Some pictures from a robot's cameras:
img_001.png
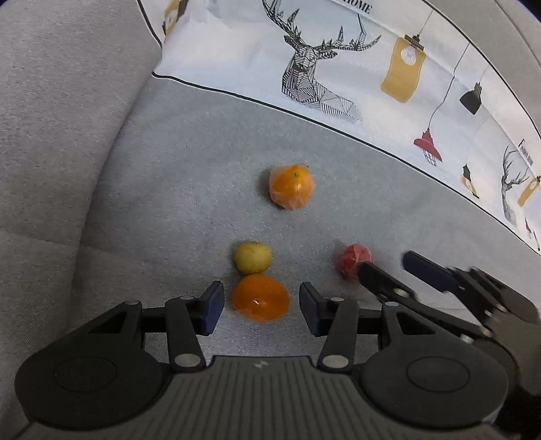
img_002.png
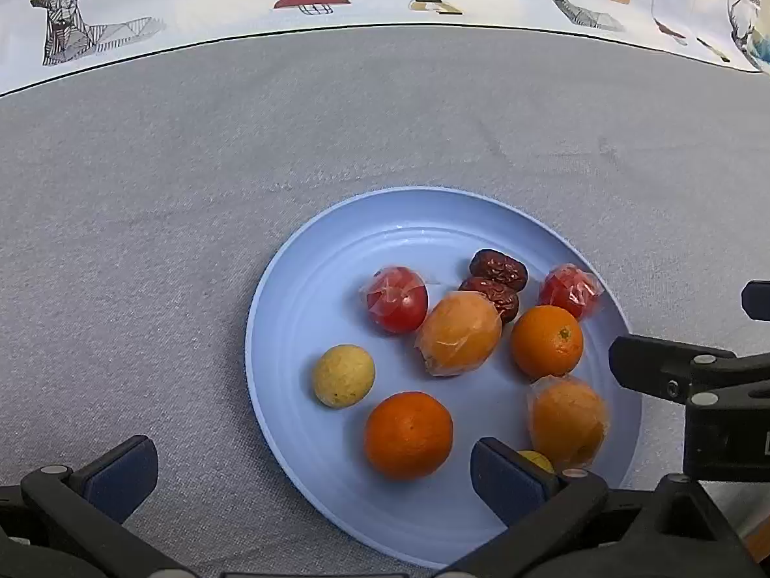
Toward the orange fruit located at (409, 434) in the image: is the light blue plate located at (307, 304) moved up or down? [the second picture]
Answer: down
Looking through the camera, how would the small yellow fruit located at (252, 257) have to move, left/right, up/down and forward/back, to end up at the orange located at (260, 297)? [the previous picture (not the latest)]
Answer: right: 0.6 cm; down: 2.0 cm; back: 3.5 cm
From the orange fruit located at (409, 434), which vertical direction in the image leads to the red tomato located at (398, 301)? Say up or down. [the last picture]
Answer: up
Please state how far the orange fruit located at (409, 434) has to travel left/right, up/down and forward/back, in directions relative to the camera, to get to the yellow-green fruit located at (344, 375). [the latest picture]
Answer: left: 2.5 cm; up: 2.1 cm; forward: 2.0 cm
